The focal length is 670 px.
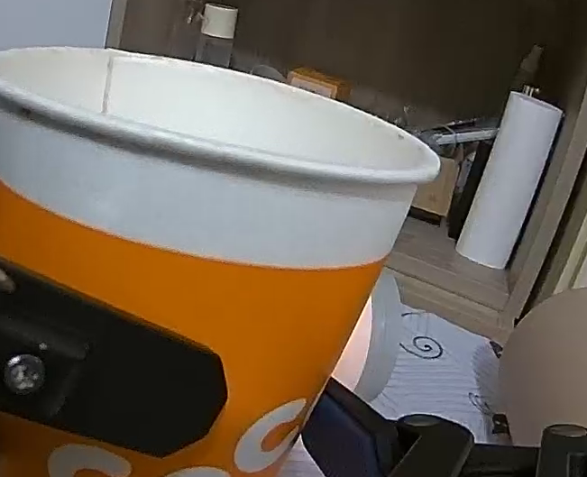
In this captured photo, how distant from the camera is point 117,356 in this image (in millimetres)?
85

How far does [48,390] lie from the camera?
8.0 cm

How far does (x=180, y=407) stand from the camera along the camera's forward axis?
9.1 centimetres

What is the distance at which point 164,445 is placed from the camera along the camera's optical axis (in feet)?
0.31

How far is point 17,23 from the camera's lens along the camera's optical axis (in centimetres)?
108.5

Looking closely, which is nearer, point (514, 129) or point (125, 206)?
point (125, 206)

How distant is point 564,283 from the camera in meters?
0.57

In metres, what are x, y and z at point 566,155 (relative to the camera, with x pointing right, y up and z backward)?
(0.258, 0.075, -0.587)

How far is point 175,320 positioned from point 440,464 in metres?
0.04

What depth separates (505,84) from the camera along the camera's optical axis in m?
0.83

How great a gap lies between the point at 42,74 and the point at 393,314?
0.571 ft

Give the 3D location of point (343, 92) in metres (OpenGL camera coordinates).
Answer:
(0.066, 0.184, -0.841)

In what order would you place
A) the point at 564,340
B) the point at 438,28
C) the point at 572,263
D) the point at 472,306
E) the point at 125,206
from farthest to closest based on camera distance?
the point at 438,28 > the point at 472,306 > the point at 572,263 > the point at 564,340 > the point at 125,206

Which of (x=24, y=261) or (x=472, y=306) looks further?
(x=472, y=306)

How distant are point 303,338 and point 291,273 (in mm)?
13

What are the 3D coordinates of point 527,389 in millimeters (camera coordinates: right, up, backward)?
(97, -60, -259)

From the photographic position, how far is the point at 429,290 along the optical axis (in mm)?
634

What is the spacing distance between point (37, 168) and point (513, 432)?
9.37 inches

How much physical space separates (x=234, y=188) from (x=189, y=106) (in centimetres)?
6.3

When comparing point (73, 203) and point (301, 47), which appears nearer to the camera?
point (73, 203)

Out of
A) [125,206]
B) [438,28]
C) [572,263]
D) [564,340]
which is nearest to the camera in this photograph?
[125,206]

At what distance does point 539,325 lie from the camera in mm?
277
